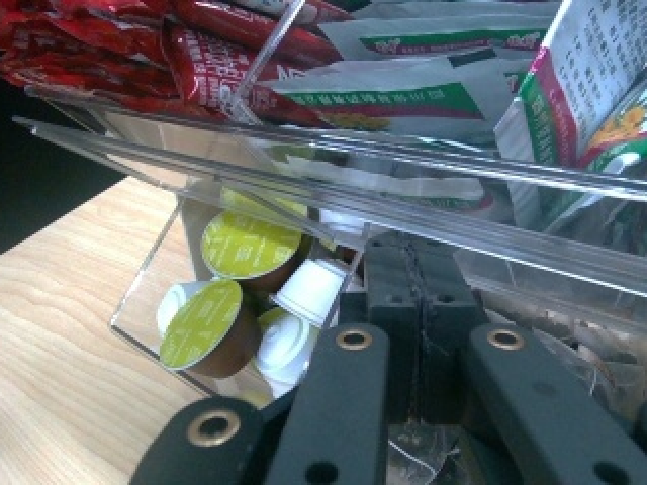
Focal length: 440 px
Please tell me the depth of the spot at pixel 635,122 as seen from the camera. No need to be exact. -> 9 cm.
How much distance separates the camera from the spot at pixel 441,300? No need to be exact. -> 8 cm.
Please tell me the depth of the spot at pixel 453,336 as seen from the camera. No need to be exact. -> 8 cm.
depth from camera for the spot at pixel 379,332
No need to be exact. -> 7 cm.
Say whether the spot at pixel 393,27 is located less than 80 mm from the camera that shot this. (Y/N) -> N.
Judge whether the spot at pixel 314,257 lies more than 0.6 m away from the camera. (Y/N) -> N.
